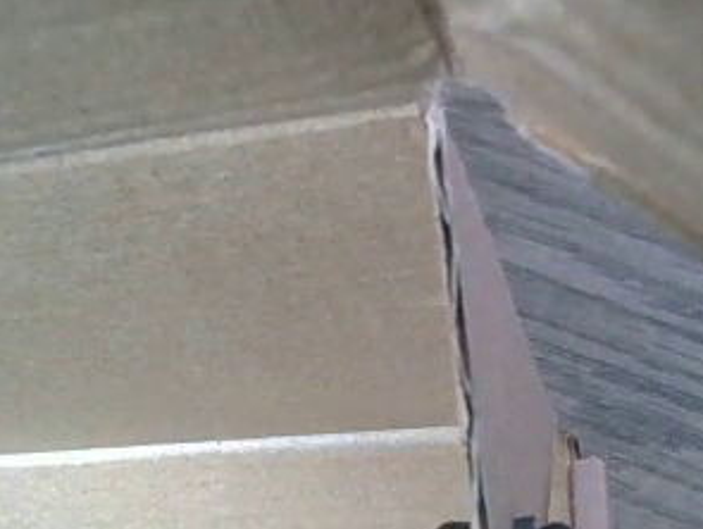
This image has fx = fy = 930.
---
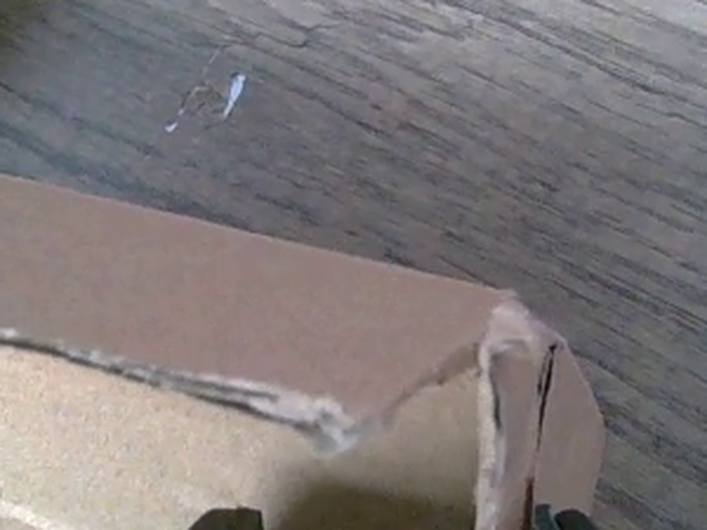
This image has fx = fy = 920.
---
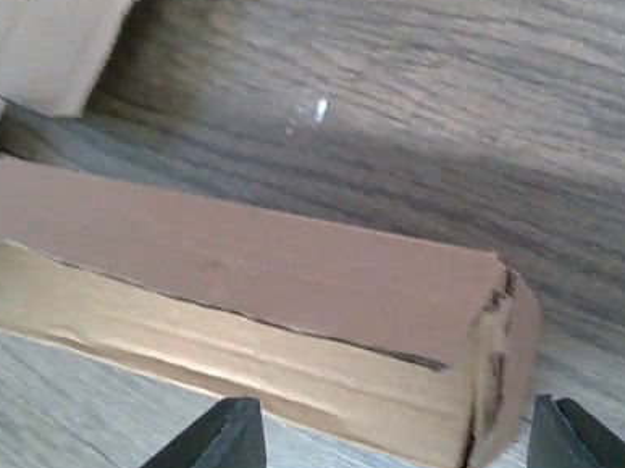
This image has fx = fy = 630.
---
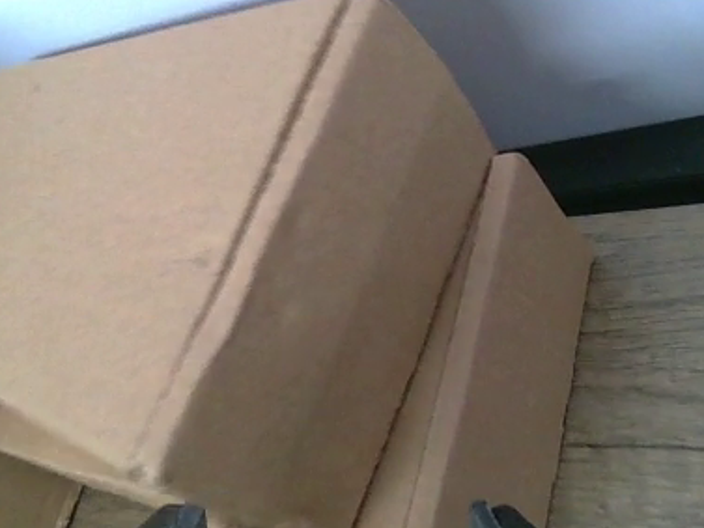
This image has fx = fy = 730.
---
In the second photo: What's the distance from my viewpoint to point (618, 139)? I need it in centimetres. 19
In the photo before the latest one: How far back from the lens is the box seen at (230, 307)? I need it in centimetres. 13
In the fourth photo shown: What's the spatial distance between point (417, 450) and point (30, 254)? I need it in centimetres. 9
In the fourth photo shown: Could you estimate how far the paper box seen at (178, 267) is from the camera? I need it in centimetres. 12
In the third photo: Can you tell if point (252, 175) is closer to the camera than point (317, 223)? No.
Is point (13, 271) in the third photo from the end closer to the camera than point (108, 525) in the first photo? Yes.
